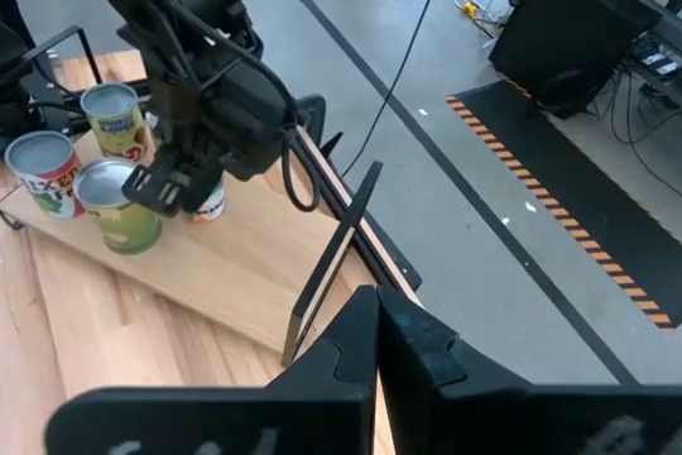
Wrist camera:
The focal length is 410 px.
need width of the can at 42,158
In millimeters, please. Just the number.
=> 65
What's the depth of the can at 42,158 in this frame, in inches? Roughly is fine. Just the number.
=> 18
